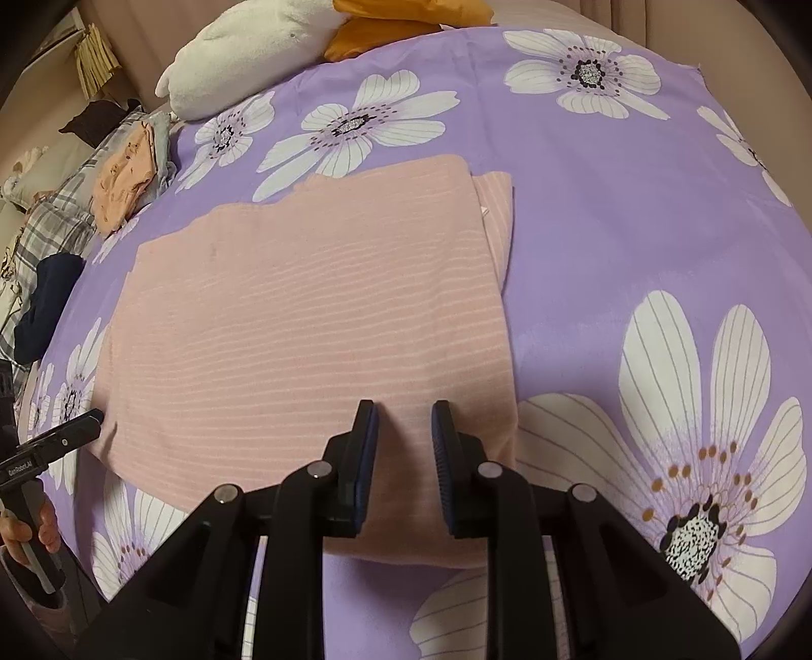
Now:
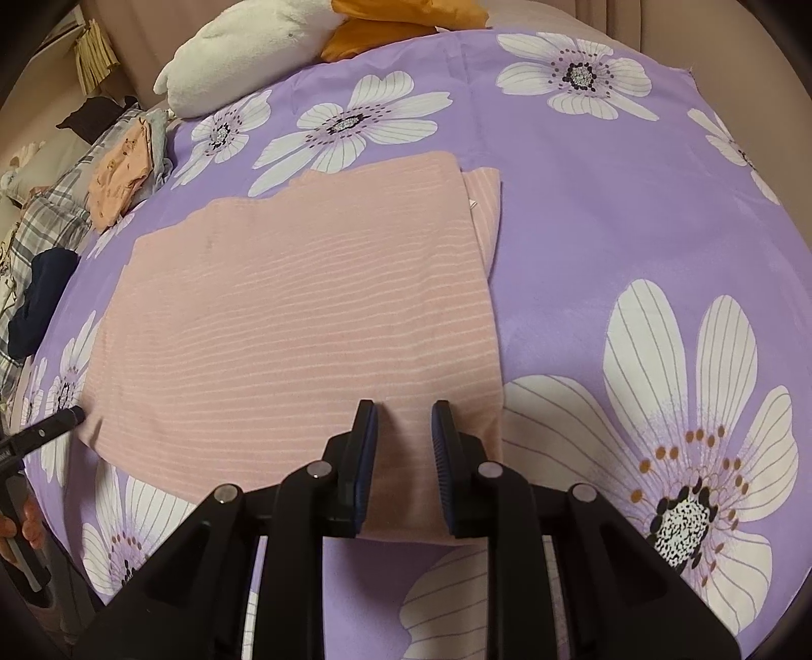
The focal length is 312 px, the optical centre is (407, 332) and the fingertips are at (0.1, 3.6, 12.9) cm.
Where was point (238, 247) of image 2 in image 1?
[242, 256]
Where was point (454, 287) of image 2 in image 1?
[467, 303]
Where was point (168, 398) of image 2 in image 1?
[175, 412]
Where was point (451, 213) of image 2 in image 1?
[462, 223]
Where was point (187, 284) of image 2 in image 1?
[191, 293]
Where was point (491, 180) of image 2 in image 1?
[503, 185]
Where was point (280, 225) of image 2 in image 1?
[285, 234]
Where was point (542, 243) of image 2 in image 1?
[556, 252]
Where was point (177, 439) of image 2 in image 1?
[184, 454]
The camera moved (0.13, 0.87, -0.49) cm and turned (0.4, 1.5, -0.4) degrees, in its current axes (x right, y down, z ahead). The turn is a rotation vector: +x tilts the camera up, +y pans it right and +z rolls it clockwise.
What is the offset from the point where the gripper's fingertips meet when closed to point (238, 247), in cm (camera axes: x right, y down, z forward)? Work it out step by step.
Same point in image 1: (242, 256)
Lens distortion: too large to triangulate
Depth ≈ 20.2 cm
Right of the camera ≈ -12.6 cm
Down from the camera ≈ -6.3 cm
From the fingertips = (right, down, depth) − fingertips = (-12.6, -6.3, 20.2) − (0.1, 3.6, 12.9) = (-12.7, -9.9, 7.3) cm
Between the fingers? no
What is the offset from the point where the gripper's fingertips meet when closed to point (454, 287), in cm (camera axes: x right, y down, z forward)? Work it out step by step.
Same point in image 1: (467, 303)
Lens distortion: small
Without the rotation = (467, 303) rotated by (-0.4, -1.5, 0.4) degrees = (459, 306)
Shift in y = 306 − 287 = 19 px
Pixels from centre = 306 − 332 = -26 px
Depth = (focal length × move down − pixels from centre × move ahead) ÷ shift = (312 × 0.87 − (-26) × (-0.49)) ÷ 19 = (271.44 − 12.74) ÷ 19 = 258.7 ÷ 19 = 13.6 cm
Right of the camera = (x − centre x) × depth ÷ focal length = (454 − 407) × 13.6 ÷ 312 = 2.0 cm
Down from the camera = (y − centre y) × depth ÷ focal length = (287 − 332) × 13.6 ÷ 312 = -2.0 cm
From the fingertips = (right, down, depth) − fingertips = (2.0, -2.0, 13.6) − (0.1, 3.6, 12.9) = (1.9, -5.6, 0.7) cm
Between the fingers? no
